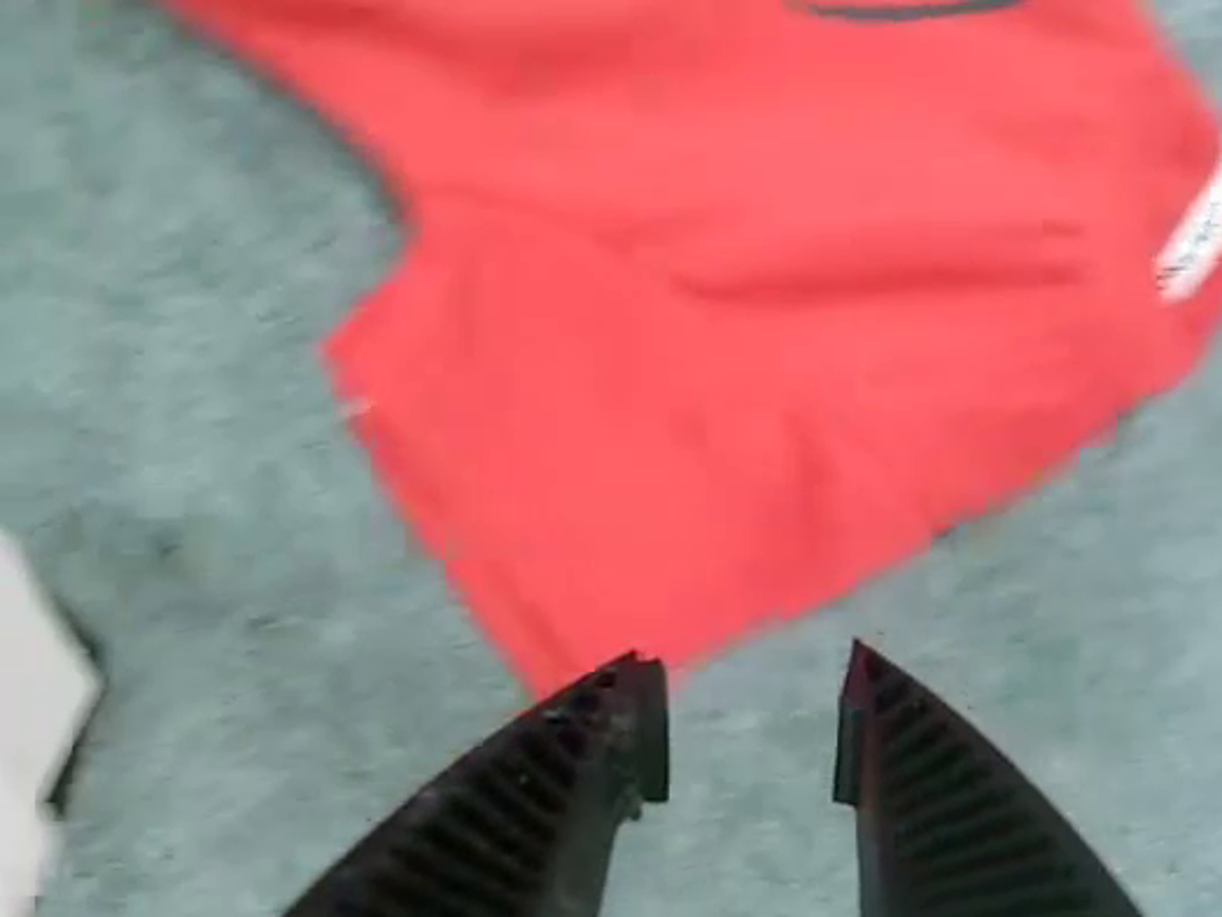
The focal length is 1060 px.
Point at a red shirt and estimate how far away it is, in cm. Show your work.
Pixel: (768, 285)
Opposite edges: (332, 345), (1202, 345)
Apparent size = 1202 − 332 = 870 px
Physical size ≈ 21.4 cm
Depth = focal length × physical size ÷ apparent size = 1060 × 21.4 ÷ 870 = 26.1 cm
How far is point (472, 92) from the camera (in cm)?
21.0
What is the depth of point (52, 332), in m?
0.21
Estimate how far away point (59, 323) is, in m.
0.20
